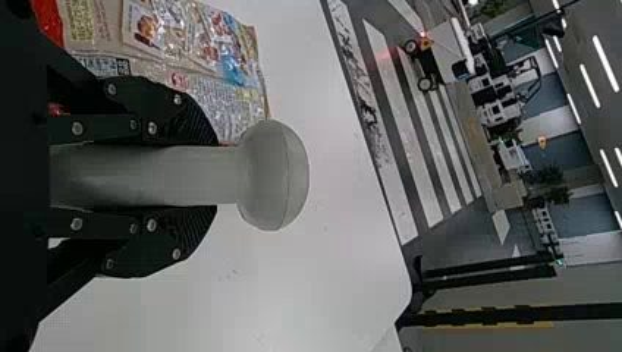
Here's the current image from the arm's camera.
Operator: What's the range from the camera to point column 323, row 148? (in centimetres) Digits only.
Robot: 49.8
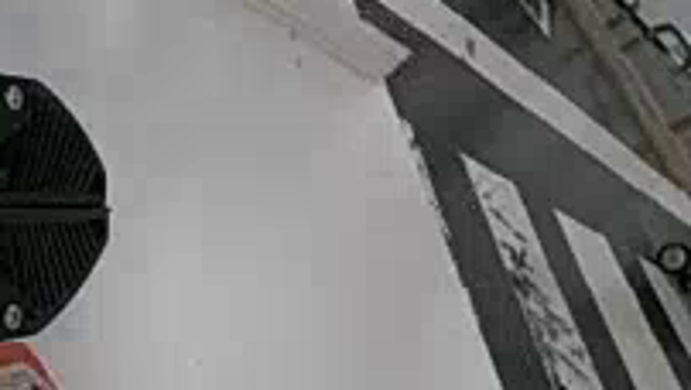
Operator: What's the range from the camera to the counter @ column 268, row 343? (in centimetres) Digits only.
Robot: 42.6
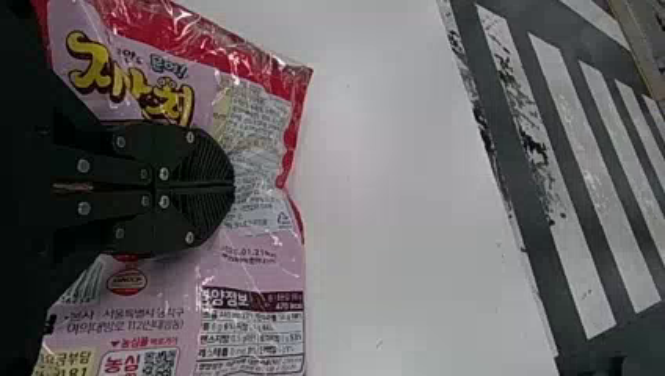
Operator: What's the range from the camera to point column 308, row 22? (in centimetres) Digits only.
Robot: 31.5
